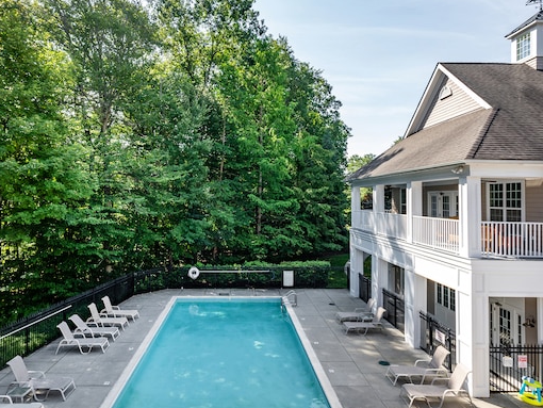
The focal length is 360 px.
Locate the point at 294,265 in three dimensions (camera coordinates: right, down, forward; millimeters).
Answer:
(1376, 3859, 22458)

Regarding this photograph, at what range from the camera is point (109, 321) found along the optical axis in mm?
14235

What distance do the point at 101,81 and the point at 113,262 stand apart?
1090cm

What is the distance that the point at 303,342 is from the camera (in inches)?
514

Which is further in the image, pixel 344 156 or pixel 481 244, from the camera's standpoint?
pixel 344 156

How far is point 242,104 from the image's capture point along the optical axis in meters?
25.4

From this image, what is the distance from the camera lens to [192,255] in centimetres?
2566

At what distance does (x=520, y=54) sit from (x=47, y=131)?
2067 cm

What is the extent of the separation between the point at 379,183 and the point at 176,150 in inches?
505

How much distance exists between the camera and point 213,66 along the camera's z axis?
2884 centimetres

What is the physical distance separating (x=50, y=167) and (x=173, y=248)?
31.6 ft

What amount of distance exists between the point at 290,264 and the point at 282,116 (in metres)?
10.5

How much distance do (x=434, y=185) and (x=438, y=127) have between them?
264 cm

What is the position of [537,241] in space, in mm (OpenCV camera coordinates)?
(7042, 1004, 10118)

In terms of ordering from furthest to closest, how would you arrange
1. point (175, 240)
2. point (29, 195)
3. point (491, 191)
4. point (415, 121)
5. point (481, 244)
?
point (175, 240), point (415, 121), point (29, 195), point (491, 191), point (481, 244)

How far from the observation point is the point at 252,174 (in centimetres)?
2653

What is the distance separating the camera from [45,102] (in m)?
15.7

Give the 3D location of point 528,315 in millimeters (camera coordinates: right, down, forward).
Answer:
(7986, 3503, 11786)

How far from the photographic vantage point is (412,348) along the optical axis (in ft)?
42.5

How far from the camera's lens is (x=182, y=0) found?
27.5 metres

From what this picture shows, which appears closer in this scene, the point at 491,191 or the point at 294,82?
the point at 491,191

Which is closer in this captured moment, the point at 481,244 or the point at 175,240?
the point at 481,244

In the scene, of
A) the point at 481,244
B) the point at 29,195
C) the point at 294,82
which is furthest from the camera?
the point at 294,82
